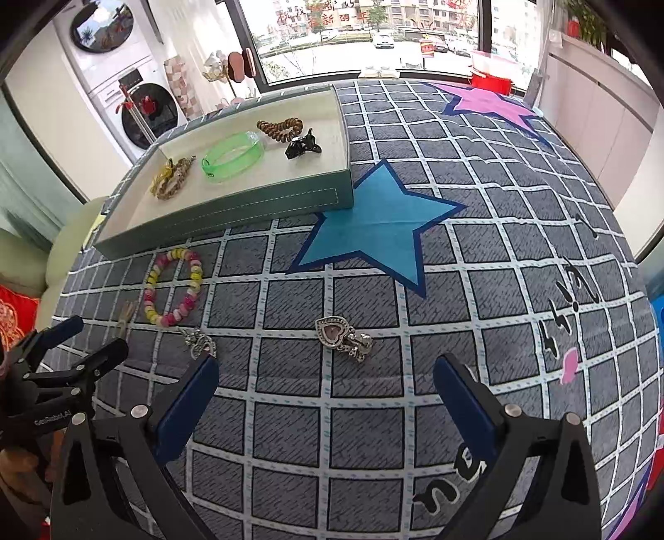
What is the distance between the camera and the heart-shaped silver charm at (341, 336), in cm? About 13.7 cm
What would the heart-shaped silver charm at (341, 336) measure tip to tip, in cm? About 3.5 cm
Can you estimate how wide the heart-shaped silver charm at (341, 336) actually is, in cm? About 1.6 cm
